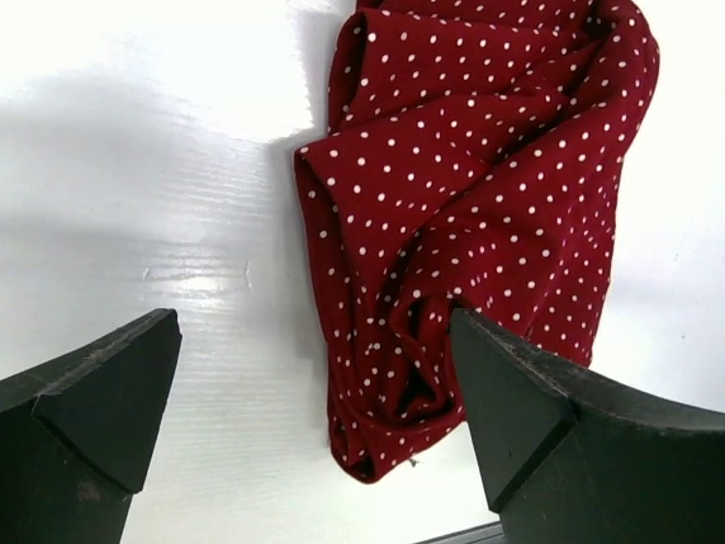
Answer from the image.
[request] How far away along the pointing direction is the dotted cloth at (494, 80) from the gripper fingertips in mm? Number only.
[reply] 138
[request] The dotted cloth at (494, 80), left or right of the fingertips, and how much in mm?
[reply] 85 right
